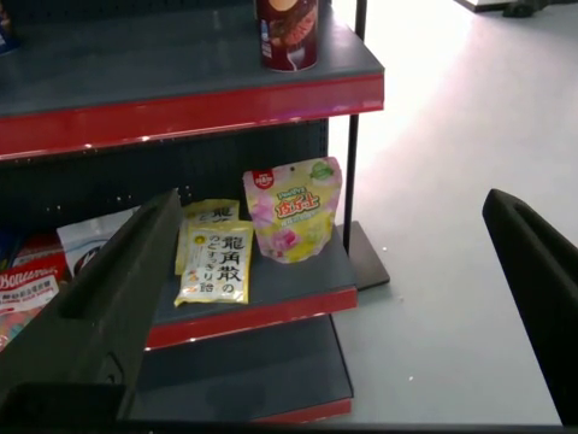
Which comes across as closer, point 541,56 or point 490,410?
point 490,410

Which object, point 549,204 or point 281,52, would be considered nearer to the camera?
point 281,52

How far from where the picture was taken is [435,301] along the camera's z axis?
4.500 ft

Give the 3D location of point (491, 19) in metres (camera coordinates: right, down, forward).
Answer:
(1.562, -1.513, 3.003)

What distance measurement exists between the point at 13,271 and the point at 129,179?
0.269m

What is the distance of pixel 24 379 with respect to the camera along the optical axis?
67 mm

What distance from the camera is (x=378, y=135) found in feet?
6.635

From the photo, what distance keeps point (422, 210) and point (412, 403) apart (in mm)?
803

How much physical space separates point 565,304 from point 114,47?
58.0 centimetres

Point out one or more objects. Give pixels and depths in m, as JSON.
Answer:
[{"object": "snack bags", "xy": [295, 211], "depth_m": 0.717}]

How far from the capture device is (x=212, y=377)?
1057 mm

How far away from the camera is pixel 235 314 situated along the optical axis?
28.28 inches

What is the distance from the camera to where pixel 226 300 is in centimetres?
71.9

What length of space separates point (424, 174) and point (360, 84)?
1493 millimetres

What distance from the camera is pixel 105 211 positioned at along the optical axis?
884 millimetres

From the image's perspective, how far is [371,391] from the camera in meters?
1.166

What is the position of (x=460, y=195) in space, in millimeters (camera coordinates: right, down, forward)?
(761, -92, 1733)

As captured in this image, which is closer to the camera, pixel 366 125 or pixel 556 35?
pixel 366 125
